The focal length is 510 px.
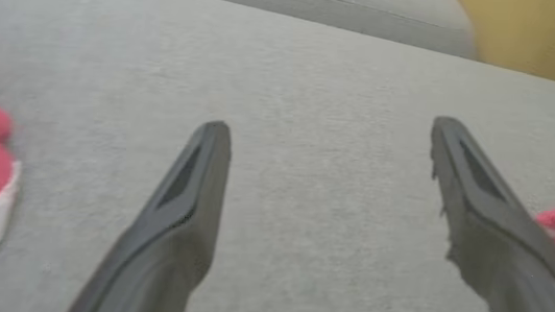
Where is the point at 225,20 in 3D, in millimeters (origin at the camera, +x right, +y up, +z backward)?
(-38, 101, -377)

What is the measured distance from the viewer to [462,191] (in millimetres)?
83

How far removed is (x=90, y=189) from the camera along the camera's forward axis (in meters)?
0.217

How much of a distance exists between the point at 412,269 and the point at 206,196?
16.9 centimetres

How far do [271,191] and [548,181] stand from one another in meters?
0.194

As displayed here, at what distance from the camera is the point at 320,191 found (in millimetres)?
255

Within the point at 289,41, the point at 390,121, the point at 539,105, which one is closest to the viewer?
the point at 390,121

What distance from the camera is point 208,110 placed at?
275 mm

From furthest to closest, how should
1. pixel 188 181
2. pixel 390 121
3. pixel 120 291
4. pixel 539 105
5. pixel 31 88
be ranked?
pixel 539 105, pixel 390 121, pixel 31 88, pixel 188 181, pixel 120 291

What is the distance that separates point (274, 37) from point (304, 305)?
221 millimetres

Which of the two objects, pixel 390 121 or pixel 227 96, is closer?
pixel 227 96

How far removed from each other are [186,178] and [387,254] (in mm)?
165

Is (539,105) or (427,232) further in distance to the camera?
(539,105)

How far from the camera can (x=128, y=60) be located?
29.0 centimetres

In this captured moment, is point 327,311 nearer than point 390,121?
Yes

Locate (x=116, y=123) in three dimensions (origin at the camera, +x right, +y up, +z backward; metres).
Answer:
(-0.075, 0.016, -0.249)

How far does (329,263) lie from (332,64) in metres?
0.177

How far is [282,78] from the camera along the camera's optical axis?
0.323 metres

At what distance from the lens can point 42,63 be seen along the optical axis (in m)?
0.267

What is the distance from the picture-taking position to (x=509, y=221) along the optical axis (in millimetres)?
77

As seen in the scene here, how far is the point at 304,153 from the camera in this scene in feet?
0.889

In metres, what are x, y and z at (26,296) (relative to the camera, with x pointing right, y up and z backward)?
(-0.082, -0.046, -0.181)
